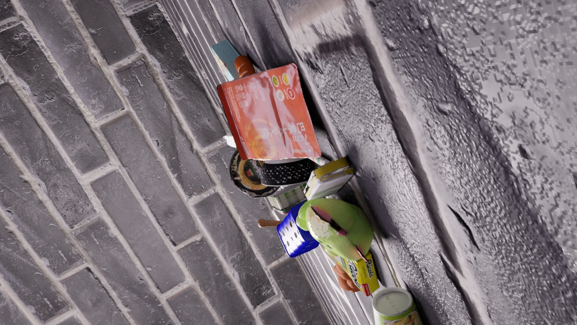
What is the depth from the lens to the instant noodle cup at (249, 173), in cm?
105.5
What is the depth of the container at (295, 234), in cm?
90.5
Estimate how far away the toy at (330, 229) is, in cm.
75.1
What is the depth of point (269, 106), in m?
0.716
